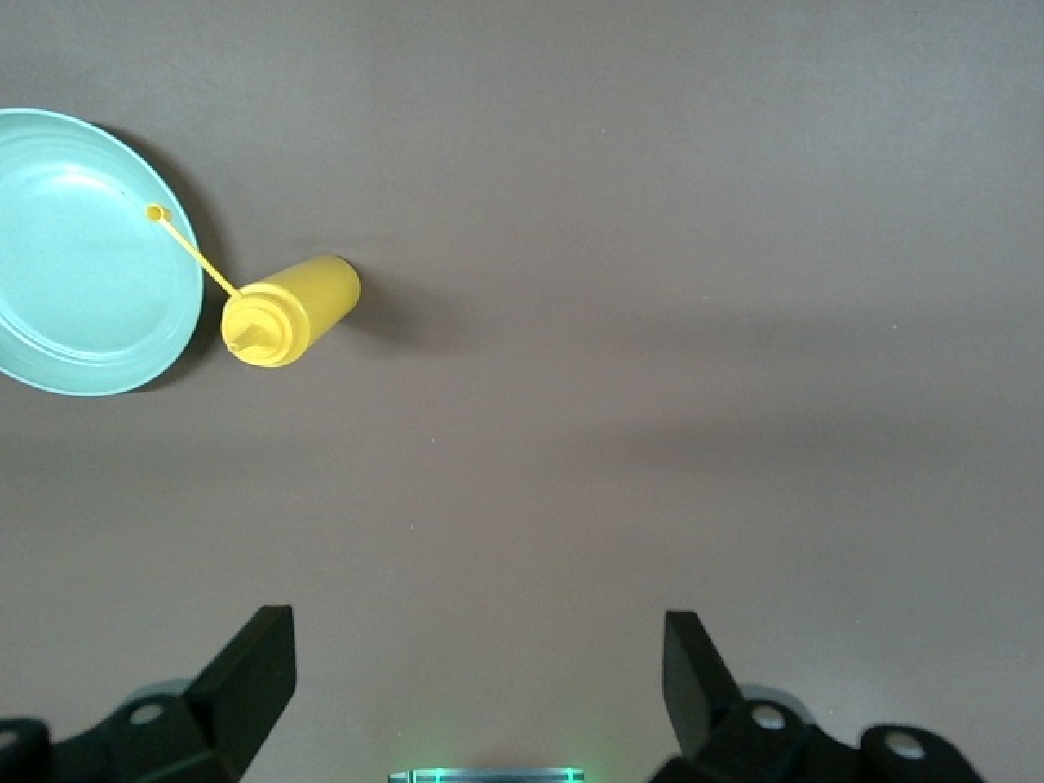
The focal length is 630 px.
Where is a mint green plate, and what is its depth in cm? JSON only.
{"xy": [100, 289], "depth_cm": 46.7}
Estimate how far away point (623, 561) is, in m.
0.56
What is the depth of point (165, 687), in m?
0.59
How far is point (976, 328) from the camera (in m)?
0.50
